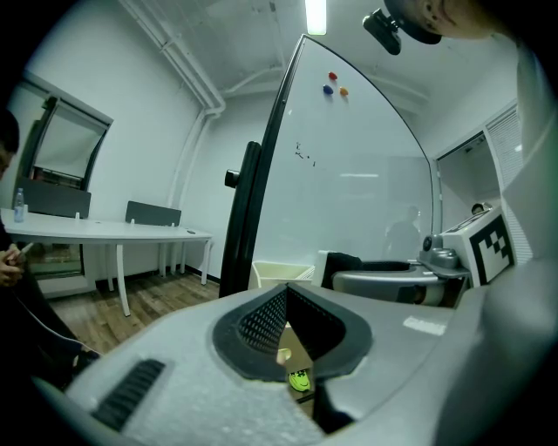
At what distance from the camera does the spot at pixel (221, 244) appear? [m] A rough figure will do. Approx. 1.79 m
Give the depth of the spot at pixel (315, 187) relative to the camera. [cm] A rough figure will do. Approx. 22 cm
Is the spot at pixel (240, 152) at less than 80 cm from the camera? No
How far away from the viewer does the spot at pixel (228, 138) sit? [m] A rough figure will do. Approx. 1.83 m
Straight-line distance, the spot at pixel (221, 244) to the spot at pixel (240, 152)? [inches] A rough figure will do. Approx. 55 in
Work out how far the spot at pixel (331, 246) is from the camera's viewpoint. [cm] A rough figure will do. Approx. 23 cm
